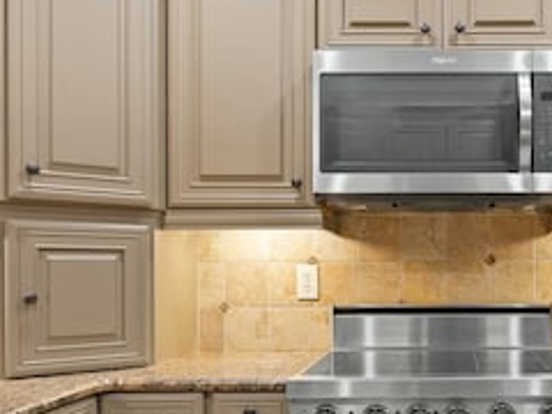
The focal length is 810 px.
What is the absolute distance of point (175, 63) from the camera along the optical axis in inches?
103

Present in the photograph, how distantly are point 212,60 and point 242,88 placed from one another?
0.40 feet

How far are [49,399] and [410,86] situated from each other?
1282mm

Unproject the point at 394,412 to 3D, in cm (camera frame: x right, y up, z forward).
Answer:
(31, -54, 207)

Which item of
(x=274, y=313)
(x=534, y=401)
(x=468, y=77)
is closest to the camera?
(x=534, y=401)

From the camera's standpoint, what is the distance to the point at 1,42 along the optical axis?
7.56 ft

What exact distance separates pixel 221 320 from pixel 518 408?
1.20 m

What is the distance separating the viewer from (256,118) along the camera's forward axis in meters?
2.57

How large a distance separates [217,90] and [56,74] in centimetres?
45

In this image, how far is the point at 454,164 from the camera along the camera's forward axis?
7.75 ft

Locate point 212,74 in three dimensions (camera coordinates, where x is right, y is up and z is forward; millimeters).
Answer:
(-174, 395, 2597)

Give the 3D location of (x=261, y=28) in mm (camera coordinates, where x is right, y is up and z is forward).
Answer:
(-30, 538, 2584)

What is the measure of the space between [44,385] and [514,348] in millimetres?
1428

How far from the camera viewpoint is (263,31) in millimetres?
2582

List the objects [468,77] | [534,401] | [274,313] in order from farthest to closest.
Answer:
[274,313] > [468,77] > [534,401]

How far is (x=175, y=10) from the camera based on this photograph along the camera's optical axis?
8.63 ft

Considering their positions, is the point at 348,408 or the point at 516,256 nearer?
the point at 348,408

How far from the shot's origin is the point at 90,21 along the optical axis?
8.04 ft

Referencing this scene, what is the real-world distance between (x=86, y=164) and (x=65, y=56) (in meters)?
0.29

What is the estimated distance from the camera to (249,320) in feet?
9.39

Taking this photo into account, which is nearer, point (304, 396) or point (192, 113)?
point (304, 396)

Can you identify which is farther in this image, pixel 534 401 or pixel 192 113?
pixel 192 113

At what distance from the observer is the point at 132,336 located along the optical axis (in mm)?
2480
